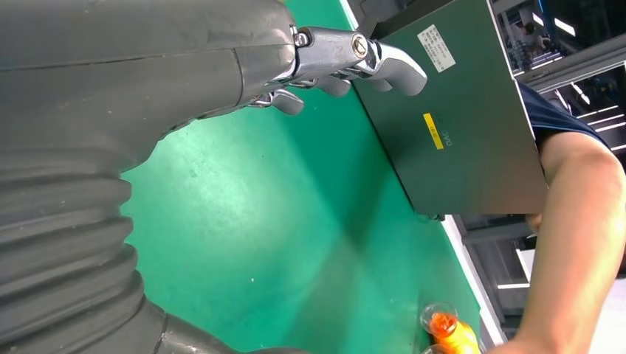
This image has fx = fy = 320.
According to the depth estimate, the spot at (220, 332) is 0.236 m from the camera.
